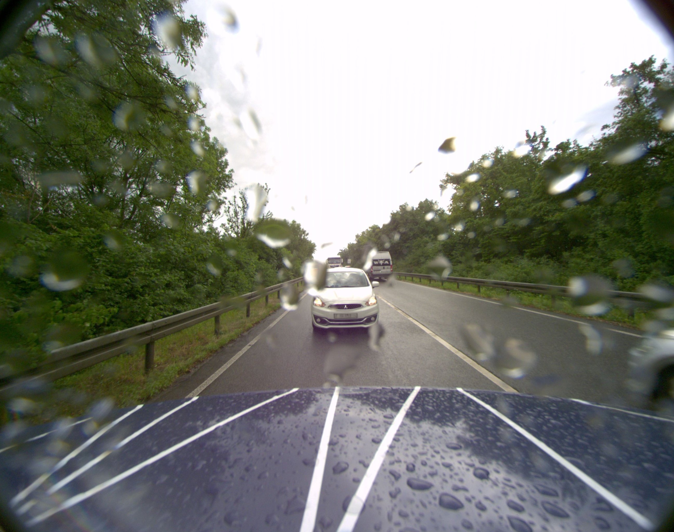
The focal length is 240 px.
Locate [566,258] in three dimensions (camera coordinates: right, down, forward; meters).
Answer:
(10.25, -0.45, 10.62)

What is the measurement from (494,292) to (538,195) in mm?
7397

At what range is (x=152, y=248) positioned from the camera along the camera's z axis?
31.5 ft

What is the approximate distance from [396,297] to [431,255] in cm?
1294

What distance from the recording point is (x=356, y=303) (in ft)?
19.0

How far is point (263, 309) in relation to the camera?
9.45m

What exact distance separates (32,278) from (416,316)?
980 cm

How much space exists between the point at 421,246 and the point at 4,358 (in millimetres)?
30237

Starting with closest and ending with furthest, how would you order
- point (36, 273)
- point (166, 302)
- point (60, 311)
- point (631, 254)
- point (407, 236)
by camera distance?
point (60, 311), point (36, 273), point (166, 302), point (631, 254), point (407, 236)

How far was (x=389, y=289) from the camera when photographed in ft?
51.4

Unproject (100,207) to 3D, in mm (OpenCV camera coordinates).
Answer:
(-10904, -2796, 10864)

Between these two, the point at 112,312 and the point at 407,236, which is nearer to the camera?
the point at 112,312

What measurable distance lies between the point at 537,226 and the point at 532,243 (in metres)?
0.98

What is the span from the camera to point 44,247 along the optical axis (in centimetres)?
540

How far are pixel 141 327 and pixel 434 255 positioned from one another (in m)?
22.8

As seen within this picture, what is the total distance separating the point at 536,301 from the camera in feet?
31.5

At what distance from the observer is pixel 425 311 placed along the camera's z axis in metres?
8.36

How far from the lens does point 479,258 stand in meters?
18.7

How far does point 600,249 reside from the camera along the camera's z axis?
8514 millimetres

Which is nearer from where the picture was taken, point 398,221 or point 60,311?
point 60,311

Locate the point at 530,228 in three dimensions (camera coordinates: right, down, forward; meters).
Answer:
(10.81, -2.25, 13.30)

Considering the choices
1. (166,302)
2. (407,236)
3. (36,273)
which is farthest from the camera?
(407,236)

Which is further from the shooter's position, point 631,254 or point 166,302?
point 631,254
